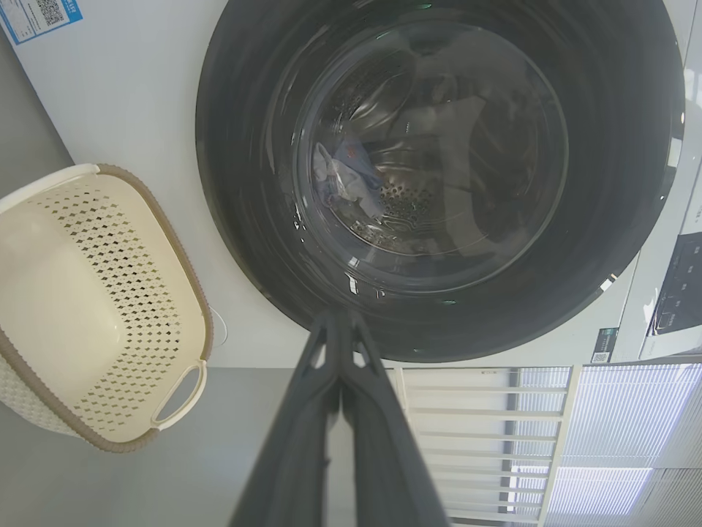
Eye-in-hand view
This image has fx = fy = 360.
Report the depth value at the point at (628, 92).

Roughly 28.6 cm from the viewpoint.

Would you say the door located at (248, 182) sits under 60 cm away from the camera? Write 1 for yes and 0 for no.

1

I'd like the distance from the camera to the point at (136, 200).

Around 42.6 cm.

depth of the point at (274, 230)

Depth: 41.6 cm.

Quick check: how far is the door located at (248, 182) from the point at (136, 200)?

About 15.3 cm.

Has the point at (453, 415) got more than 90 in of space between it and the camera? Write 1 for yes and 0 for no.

0

